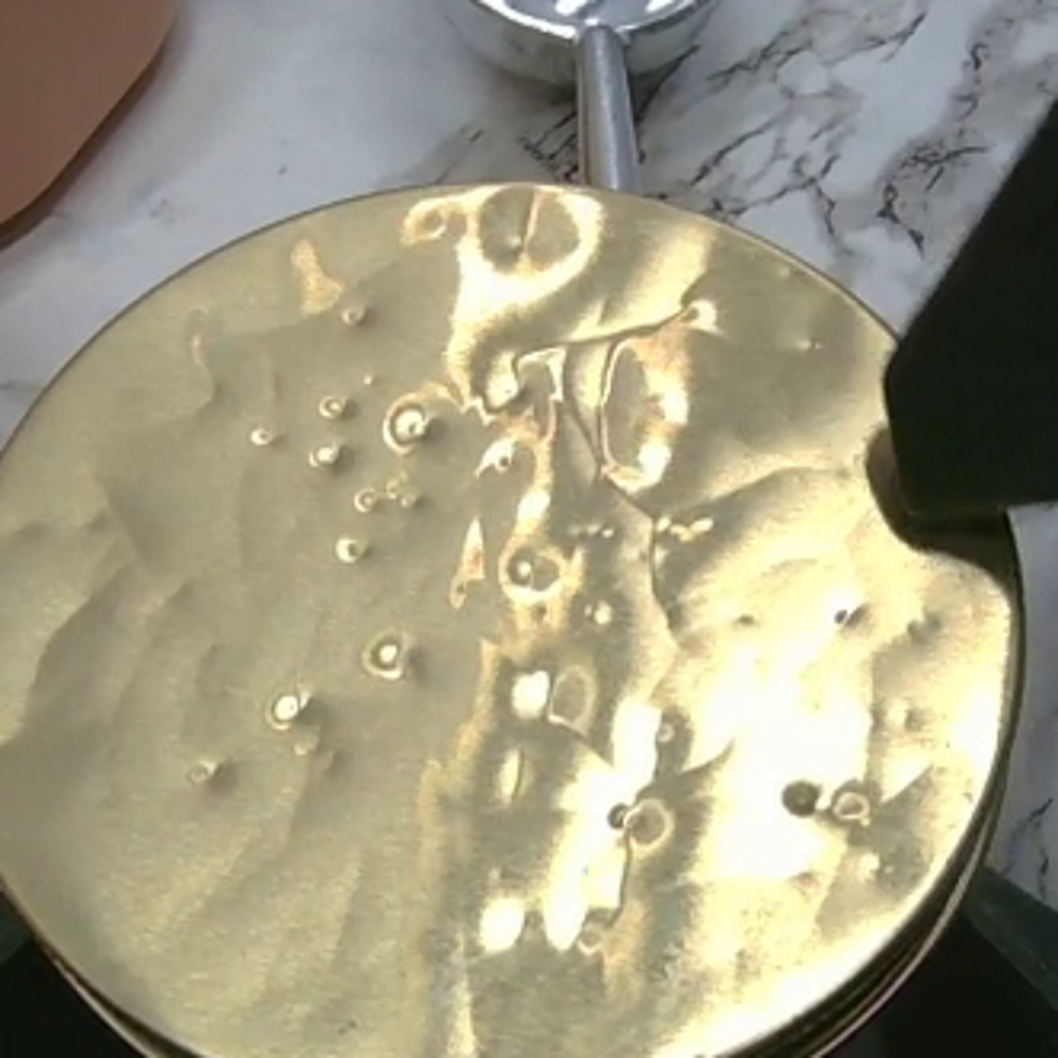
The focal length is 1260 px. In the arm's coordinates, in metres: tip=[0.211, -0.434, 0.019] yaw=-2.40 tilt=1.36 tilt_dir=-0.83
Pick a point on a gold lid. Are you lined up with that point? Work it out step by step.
Gold lid: at (477, 736)
Spot straight below the gripper: (542, 844)
Offset right in the picture ≈ -0.003 m
Offset up in the picture ≈ -0.015 m (as if seen from straight overhead; perspective puts the point's pixel above the landing spot)
Picture right, in the arm's axes = (cos(yaw), sin(yaw)) = (cos(-2.40), sin(-2.40)) = (-0.737, -0.675)
Picture up, in the arm's axes = (-sin(yaw), cos(yaw)) = (0.675, -0.737)
Move = offset right × picture right + offset up × picture up = -0.003 × (-0.737, -0.675) + (-0.015) × (0.675, -0.737) = (-0.008, 0.013) m
Target = tip + move = (0.211, -0.434) + (-0.008, 0.013) = (0.203, -0.421) m
Distance to move = √((-0.008)² + 0.013²) = 0.015 m
Lined up (within 0.02 m)? 0.015 < 0.02, so yes
